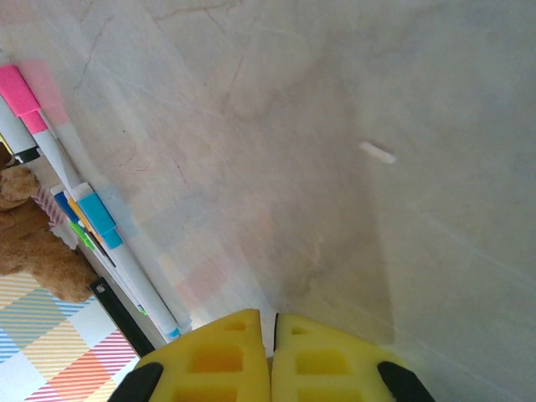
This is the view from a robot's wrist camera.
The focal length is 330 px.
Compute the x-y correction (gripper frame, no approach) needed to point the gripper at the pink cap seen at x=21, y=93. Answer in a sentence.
The alignment correction needed for the pink cap seen at x=21, y=93 in gripper coordinates is 0.131 m to the left and 0.048 m up.
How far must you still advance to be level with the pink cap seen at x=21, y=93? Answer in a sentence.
Moving straight along its axis, the tool tip reaches the level of the pink cap seen at x=21, y=93 after 0.113 m.
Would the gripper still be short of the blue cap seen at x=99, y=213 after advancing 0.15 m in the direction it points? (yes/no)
no
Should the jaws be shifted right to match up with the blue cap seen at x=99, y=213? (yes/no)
no
